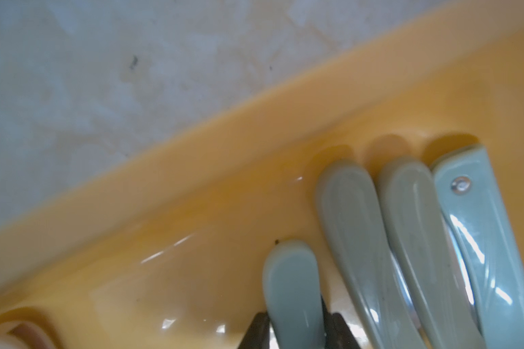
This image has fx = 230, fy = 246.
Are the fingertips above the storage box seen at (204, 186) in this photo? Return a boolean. False
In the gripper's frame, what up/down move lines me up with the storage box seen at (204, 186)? Up: 50 mm
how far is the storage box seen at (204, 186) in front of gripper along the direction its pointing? 13 mm
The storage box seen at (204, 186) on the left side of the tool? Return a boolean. True
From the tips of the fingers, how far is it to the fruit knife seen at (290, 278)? 24 mm
